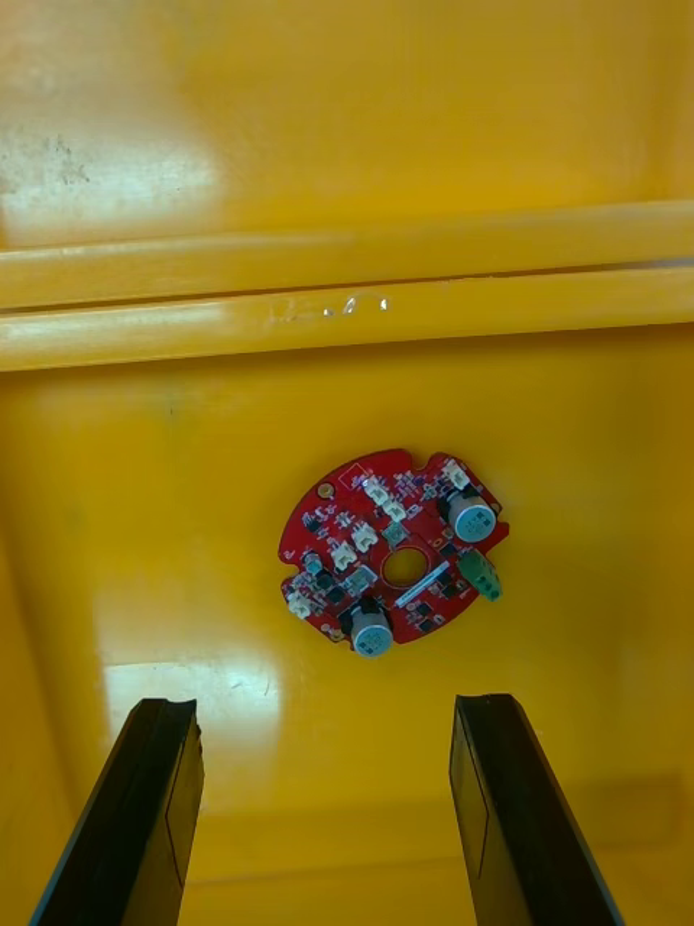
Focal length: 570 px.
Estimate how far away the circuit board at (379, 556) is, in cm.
23.7
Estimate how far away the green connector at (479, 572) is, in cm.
22.8
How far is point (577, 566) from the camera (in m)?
0.245
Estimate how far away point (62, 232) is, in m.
0.203
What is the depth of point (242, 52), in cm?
18.9
